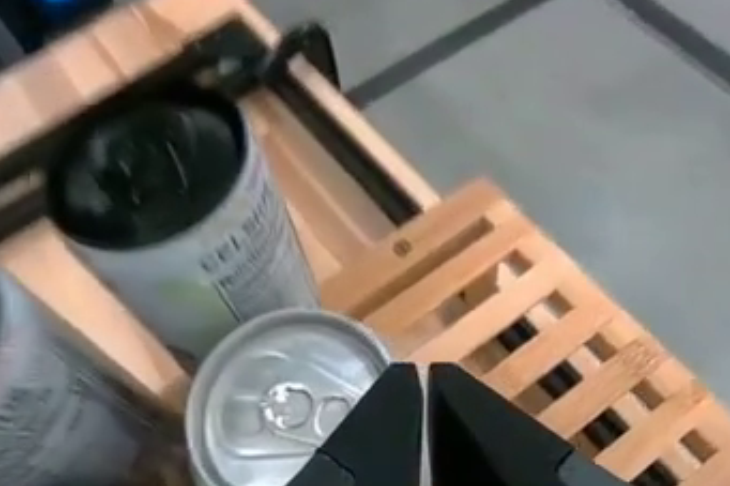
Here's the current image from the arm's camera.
From this photo, how wide is the lid @ <142, 176>?
Answer: 5.2 cm
Tell me how far into the scene the lid @ <142, 176> sits, measured from the camera.
Answer: 17.4 cm
